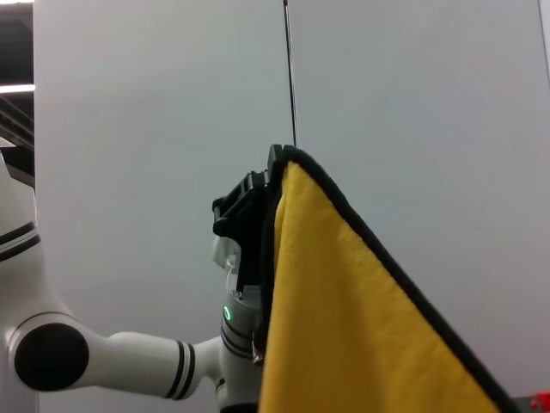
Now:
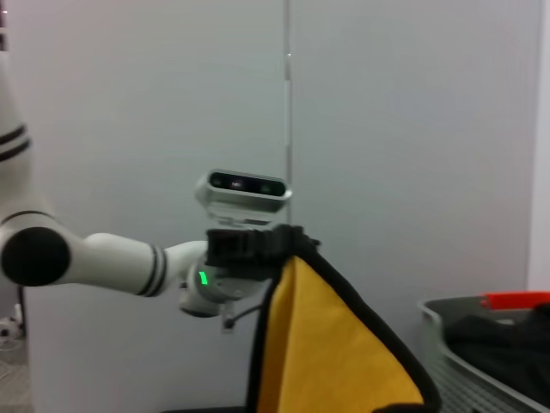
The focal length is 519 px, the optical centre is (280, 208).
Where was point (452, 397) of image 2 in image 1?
out of view
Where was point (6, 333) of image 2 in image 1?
out of view
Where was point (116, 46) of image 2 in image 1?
[131, 167]
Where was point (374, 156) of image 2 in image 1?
[394, 250]
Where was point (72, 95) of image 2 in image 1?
[90, 216]
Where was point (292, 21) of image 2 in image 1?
[297, 128]
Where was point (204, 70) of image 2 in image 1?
[214, 180]
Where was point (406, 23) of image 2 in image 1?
[409, 119]
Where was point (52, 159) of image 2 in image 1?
[69, 279]
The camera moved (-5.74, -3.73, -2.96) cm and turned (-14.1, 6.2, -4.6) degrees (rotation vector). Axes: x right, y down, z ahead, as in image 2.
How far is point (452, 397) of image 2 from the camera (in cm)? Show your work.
Match in image 1: out of view, so can't triangulate
Depth by eye ~ 60.2 cm
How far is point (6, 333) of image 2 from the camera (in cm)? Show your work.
Match in image 1: out of view, so can't triangulate
Depth by eye ~ 279.0 cm
